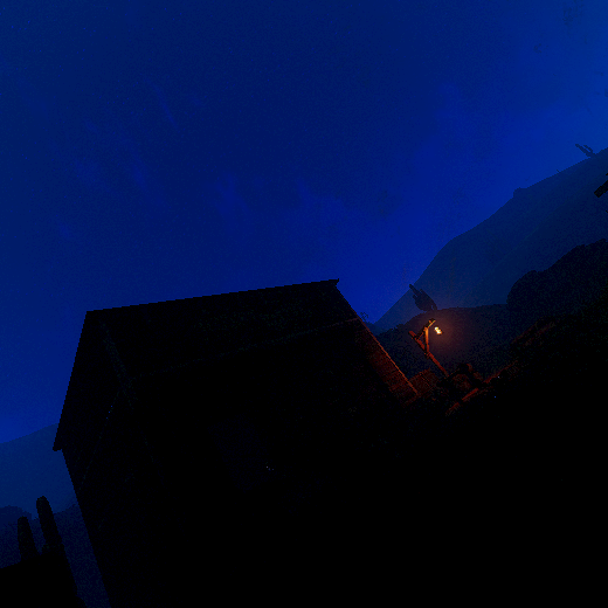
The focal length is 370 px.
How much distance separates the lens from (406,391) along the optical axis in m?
14.8

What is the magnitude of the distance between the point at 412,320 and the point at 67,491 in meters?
77.7

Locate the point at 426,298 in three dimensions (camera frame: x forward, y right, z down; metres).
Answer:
(40.61, 13.41, -0.58)

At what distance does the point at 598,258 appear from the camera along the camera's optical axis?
2393 cm

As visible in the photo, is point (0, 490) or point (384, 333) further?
point (0, 490)

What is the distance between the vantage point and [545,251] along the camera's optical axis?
182 feet

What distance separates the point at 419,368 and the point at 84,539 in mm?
31105

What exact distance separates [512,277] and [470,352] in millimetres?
37206

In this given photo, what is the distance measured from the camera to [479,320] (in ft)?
112

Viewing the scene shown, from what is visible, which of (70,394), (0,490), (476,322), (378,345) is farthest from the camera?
(0,490)

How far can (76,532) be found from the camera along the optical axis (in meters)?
32.6

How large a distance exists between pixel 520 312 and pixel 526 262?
3543cm

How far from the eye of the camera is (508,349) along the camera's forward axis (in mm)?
23716

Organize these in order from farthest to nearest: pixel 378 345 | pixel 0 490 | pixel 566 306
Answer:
pixel 0 490, pixel 566 306, pixel 378 345

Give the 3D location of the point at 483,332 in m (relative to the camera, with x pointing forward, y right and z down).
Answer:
(32.47, 15.74, 2.50)

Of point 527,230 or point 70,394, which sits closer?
point 70,394

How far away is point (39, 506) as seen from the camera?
1258 centimetres

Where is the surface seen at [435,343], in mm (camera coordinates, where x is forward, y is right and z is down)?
(31206, 11065, 3278)

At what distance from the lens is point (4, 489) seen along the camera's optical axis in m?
70.8

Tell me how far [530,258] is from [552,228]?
5349mm

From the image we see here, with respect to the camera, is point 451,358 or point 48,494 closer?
point 451,358

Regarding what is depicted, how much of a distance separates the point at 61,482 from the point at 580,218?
344ft

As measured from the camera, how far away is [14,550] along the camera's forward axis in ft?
97.9
